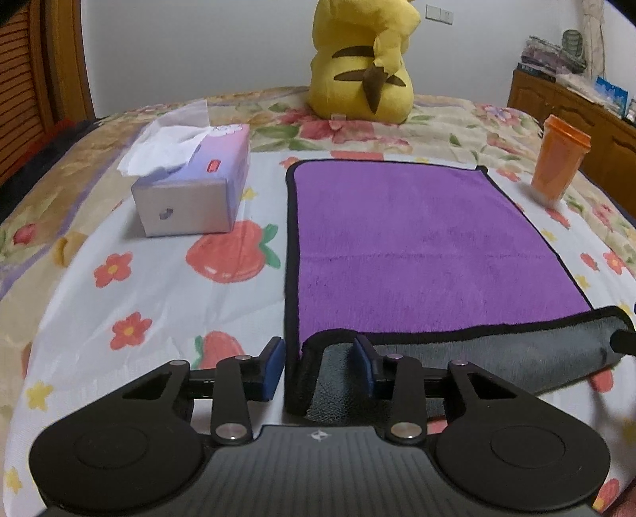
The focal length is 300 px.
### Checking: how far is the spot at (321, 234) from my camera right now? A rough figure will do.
I'd estimate 25 cm.

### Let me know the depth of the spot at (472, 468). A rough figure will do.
About 4 cm.

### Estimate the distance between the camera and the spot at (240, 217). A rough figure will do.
Looks like 27 cm.

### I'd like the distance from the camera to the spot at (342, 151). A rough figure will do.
That's 40 cm.

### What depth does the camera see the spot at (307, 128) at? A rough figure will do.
51 cm or so.

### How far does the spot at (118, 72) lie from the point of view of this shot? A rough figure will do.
105 cm, roughly.

